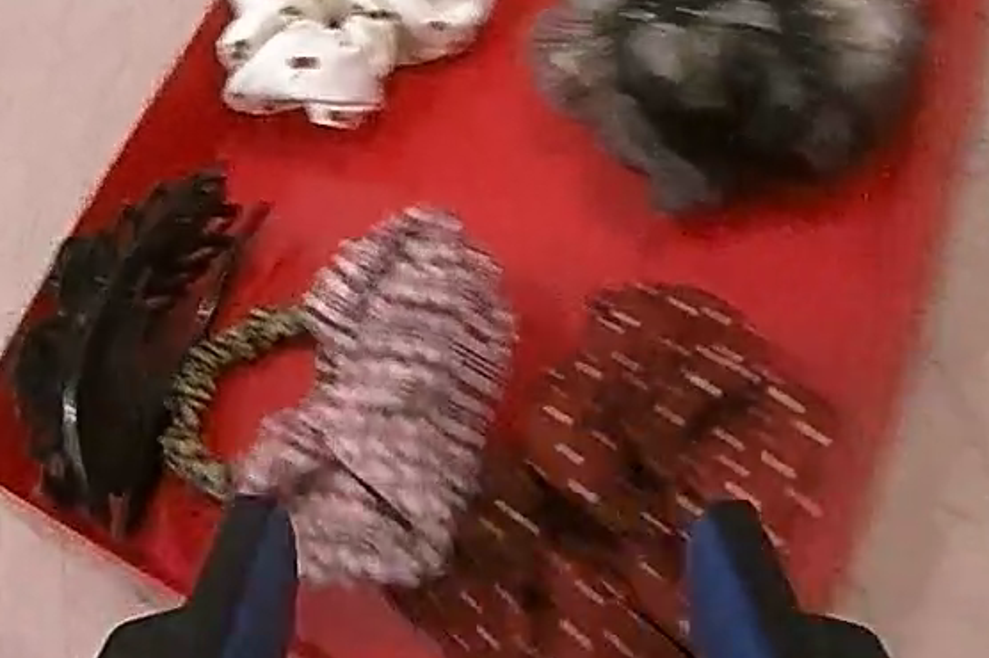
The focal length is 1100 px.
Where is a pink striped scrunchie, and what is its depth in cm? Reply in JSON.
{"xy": [401, 402], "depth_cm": 19.4}
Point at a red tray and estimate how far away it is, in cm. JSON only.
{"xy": [934, 153], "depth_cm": 20.4}
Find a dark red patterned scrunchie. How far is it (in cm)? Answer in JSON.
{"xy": [632, 527], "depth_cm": 19.2}
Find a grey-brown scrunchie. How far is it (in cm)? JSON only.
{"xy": [730, 47], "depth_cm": 22.4}
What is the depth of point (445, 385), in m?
0.199
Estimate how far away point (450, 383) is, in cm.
20.1
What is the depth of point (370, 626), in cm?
23.8
